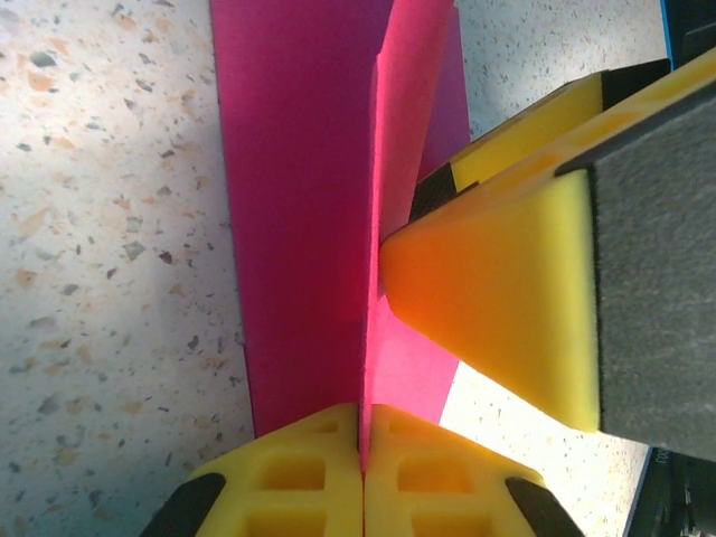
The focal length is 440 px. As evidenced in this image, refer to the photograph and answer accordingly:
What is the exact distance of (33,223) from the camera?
6.5 centimetres

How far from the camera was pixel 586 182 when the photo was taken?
0.164 feet

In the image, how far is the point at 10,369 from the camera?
0.062 m

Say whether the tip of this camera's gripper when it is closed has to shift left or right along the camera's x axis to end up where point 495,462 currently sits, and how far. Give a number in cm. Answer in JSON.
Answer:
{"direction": "right", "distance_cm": 2.0}

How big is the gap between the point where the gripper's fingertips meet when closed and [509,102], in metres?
0.144

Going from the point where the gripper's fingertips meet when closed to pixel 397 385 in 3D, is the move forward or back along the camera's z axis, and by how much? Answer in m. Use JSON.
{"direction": "forward", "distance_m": 0.025}

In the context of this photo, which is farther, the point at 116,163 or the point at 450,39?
the point at 450,39

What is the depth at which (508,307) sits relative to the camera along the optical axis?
0.061 meters

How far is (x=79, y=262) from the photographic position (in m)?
0.069

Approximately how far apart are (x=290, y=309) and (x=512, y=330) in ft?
0.152

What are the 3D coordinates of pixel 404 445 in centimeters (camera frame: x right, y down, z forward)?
(0.8, 2.9, 7.2)

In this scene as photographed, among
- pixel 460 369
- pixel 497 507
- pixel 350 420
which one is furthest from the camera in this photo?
pixel 460 369

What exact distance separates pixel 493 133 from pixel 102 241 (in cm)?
9.8

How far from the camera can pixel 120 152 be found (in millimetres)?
74

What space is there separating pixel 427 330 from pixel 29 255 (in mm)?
64

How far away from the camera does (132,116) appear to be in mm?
75

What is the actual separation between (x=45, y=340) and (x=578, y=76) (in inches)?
10.35

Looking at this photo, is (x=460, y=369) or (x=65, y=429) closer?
(x=65, y=429)

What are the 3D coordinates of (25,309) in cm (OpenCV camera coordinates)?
(-4.9, 0.6, 6.4)

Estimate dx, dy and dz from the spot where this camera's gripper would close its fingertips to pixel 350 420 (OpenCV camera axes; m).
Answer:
(-0.003, -0.006, -0.012)

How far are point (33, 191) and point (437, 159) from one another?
10.7 centimetres

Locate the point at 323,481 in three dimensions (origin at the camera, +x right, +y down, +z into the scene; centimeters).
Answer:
(-0.5, 3.4, 7.0)

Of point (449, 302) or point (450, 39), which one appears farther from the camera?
point (450, 39)

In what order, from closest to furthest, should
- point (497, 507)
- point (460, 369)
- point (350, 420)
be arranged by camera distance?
point (497, 507) → point (350, 420) → point (460, 369)

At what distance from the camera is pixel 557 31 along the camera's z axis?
0.216 metres

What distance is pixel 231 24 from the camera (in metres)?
0.088
